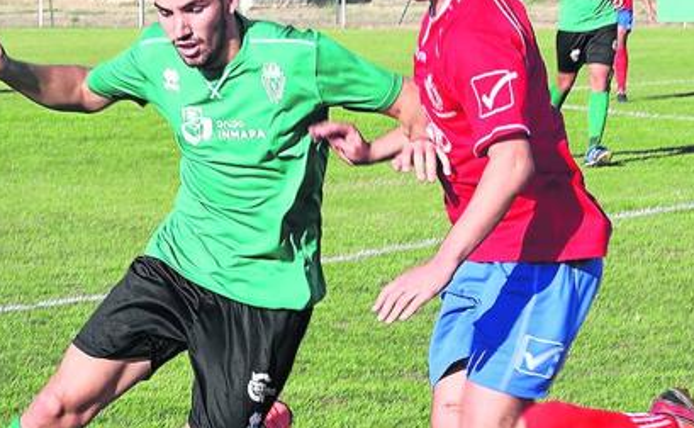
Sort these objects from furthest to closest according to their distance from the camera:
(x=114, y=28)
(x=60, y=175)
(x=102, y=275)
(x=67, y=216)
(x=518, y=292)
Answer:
(x=114, y=28)
(x=60, y=175)
(x=67, y=216)
(x=102, y=275)
(x=518, y=292)

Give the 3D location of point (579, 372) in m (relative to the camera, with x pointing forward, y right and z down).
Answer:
(7.65, 0.90, 0.62)

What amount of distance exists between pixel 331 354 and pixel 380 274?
2221mm

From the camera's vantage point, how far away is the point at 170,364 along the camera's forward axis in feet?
26.2

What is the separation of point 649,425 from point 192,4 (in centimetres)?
163

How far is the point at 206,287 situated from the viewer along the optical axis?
525 centimetres

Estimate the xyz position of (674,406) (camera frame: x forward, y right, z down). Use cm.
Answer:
(544, 91, 53)

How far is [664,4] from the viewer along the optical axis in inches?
1828

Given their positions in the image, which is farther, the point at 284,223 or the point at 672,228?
the point at 672,228

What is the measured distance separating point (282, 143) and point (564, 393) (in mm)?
2394

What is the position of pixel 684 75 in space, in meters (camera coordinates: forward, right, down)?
(25.74, 4.40, -1.80)

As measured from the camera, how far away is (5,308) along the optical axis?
9.24 m

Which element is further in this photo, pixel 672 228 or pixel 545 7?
pixel 545 7

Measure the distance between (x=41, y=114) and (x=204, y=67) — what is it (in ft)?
46.4

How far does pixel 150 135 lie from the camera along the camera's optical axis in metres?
17.9

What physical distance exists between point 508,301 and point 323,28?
4097 centimetres

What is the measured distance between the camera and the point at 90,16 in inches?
2092

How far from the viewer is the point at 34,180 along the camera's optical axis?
1476 cm

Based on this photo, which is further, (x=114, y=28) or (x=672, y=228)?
(x=114, y=28)

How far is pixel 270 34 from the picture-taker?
532 cm

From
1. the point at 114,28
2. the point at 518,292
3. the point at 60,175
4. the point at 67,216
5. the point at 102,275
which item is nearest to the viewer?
the point at 518,292

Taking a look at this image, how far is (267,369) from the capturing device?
5.20m

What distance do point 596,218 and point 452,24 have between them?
2.23ft
